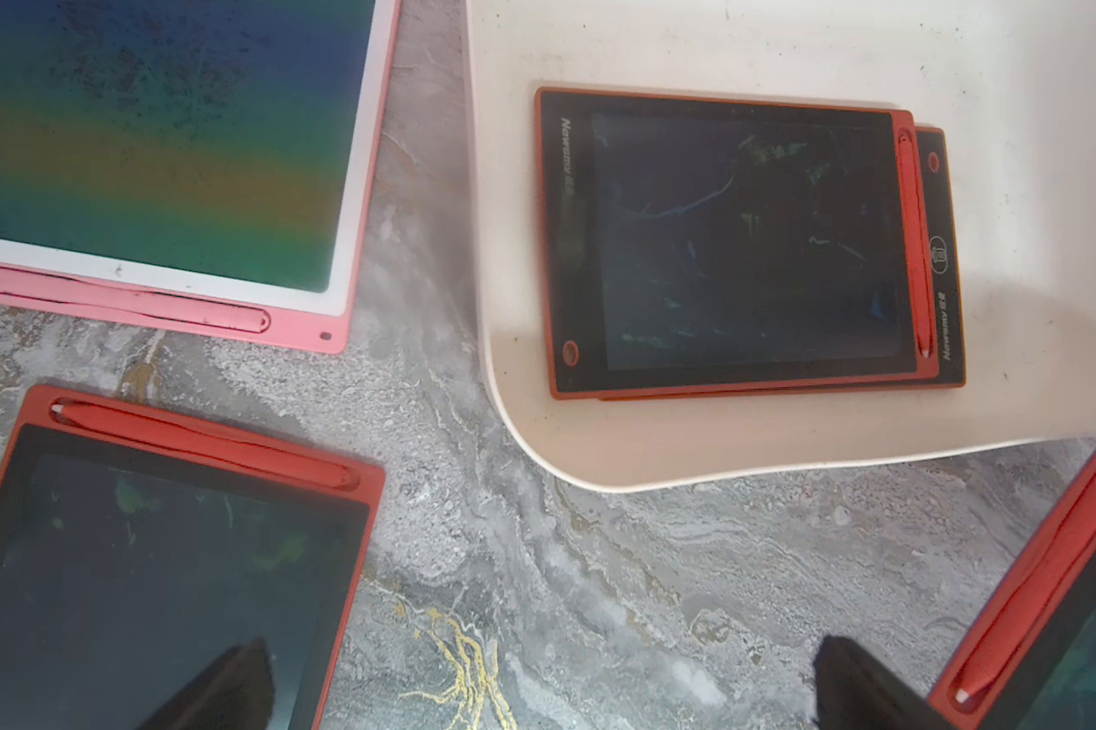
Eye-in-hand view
will need to grip the writing tablet located at (737, 251), how wide is it
[A] 25.6 centimetres
[B] 8.2 centimetres
[C] 14.5 centimetres
[C] 14.5 centimetres
Could you estimate how far the pink-framed tablet located at (118, 159) is from the camera?
[A] 24.1 centimetres
[B] 51.5 centimetres
[C] 235.1 centimetres
[D] 110.0 centimetres
[A] 24.1 centimetres
Which has the larger distance to the camera, the writing tablet located at (737, 251) or the stylus located at (1024, 606)?
[A] the writing tablet
[B] the stylus
[A] the writing tablet
How far apart are the pink-framed tablet located at (118, 159) and the writing tablet located at (737, 251) in real space, point to point?
[A] 28.9 centimetres
[B] 6.2 centimetres
[C] 13.4 centimetres
[D] 2.9 centimetres
[A] 28.9 centimetres
